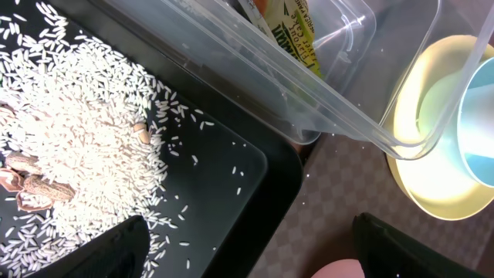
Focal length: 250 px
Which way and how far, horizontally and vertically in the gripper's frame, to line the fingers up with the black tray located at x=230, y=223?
1.4 cm left; 7.8 cm down
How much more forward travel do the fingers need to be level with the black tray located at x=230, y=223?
8.1 cm
